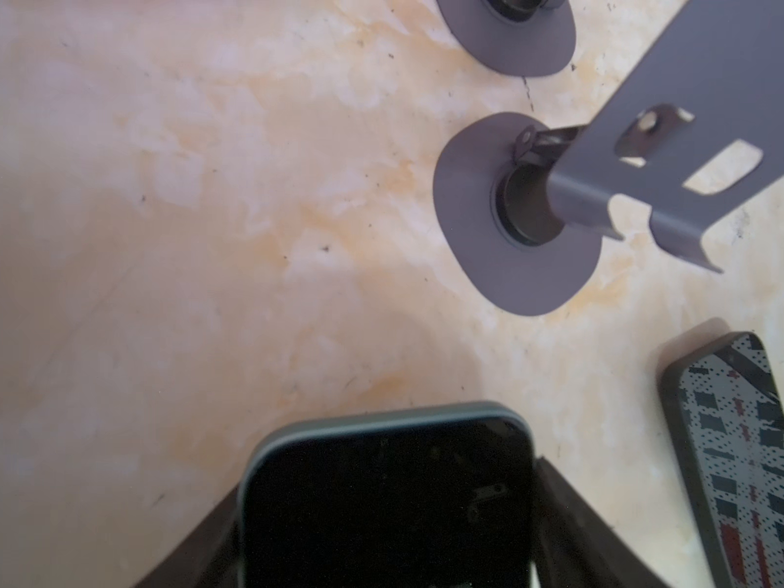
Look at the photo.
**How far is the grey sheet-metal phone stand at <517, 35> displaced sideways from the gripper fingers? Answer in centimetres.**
right: 5.8

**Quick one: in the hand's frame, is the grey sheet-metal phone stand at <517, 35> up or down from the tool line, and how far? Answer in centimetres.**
up: 11.9

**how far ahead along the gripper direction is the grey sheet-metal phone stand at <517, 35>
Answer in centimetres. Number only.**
13.0

